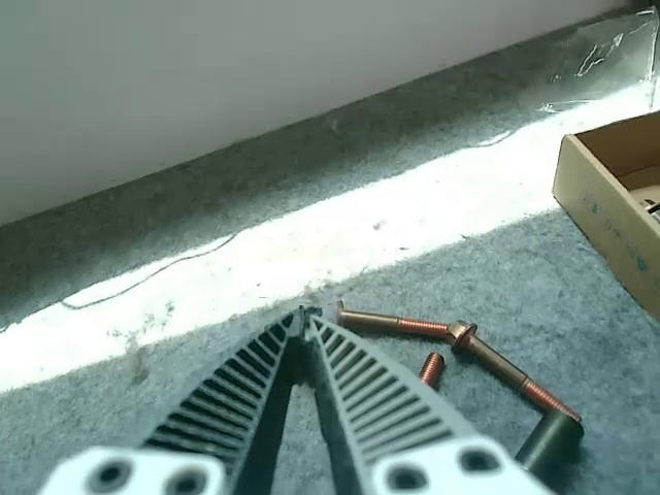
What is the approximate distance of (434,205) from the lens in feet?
1.143

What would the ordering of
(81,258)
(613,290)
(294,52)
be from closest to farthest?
(613,290) < (81,258) < (294,52)

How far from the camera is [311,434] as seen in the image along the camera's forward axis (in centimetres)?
25.2

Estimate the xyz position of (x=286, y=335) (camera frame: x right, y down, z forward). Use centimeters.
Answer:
(-1.1, 2.3, 12.0)

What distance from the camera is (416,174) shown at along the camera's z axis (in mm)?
377

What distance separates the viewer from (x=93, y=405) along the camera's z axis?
29.1cm

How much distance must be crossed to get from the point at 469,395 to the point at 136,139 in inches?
14.20

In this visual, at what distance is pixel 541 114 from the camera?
1.295 ft

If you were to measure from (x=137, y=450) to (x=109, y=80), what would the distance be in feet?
1.282

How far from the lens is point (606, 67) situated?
407 mm

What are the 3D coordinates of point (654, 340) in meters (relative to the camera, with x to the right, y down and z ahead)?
(0.173, 0.050, 0.248)

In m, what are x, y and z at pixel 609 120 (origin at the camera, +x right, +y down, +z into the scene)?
(0.223, -0.101, 0.372)

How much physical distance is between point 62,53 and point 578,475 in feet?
1.459

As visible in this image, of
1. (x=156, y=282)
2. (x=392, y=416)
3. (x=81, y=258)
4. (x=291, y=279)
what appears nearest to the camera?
(x=392, y=416)

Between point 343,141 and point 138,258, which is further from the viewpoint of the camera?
point 343,141

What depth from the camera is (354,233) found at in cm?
34.7

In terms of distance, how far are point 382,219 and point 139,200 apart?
231 mm

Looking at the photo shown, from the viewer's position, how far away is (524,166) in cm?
35.8

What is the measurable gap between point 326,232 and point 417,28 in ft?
0.758

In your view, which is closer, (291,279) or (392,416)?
(392,416)

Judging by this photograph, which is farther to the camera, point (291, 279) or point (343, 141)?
point (343, 141)

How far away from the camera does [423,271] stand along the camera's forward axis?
12.17 inches

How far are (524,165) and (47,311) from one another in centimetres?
38.1
